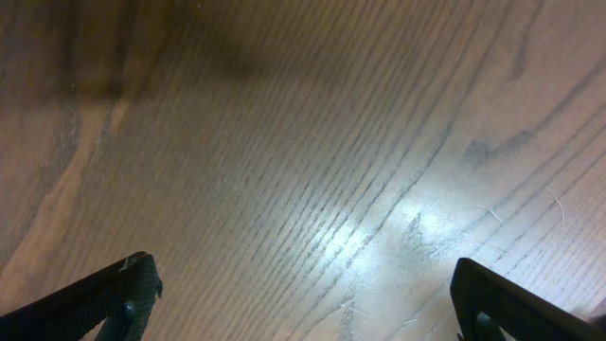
Report the depth value at the spot at (88, 240). Give it in mm. Format: JSON
Answer:
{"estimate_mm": 179}
Which sits in front relative to the camera, the spot at (587, 167) or the spot at (186, 44)? Format: JSON
Answer:
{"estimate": "spot at (186, 44)"}
Is the spot at (166, 81) in front of the spot at (372, 192), as seen from the camera? Format: JSON
Answer:
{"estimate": true}
The spot at (425, 105) — depth (mm)? Format: JSON
Answer:
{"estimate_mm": 179}
Depth reading at the spot at (14, 171) (mm)? Format: JSON
Answer:
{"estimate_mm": 163}
How much distance lies between the spot at (166, 81) and the spot at (14, 171), point to point (mm)? Format: JSON
Answer:
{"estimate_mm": 96}
